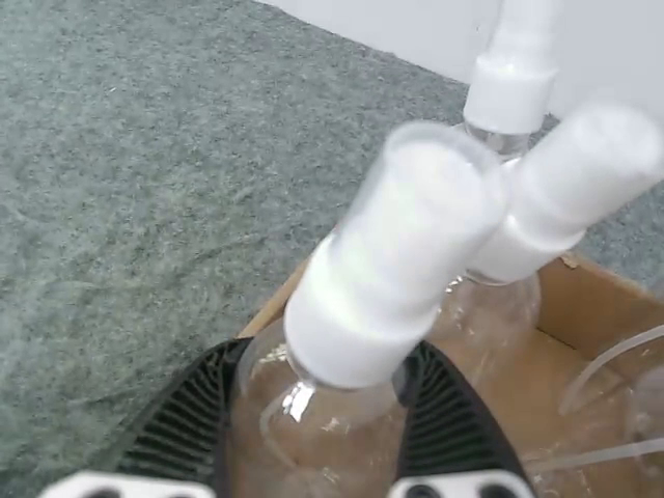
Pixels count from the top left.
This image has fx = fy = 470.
- measured depth of the spot at (536, 357): 21.9 centimeters
- the bottle @ (311, 445) camera range: 9.6 centimeters
- sensor-to-spot at (142, 307) distance: 21.5 centimeters
- the spot at (432, 74) depth value: 36.0 centimeters
- estimated depth of the spot at (53, 168): 26.0 centimeters
